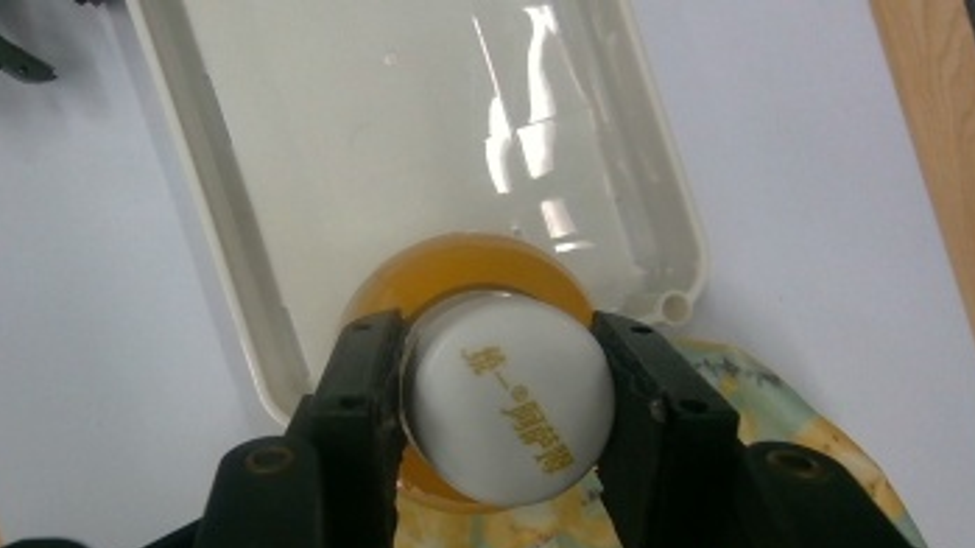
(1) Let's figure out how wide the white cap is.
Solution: roughly 1.2 inches
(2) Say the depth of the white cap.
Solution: roughly 3.6 inches
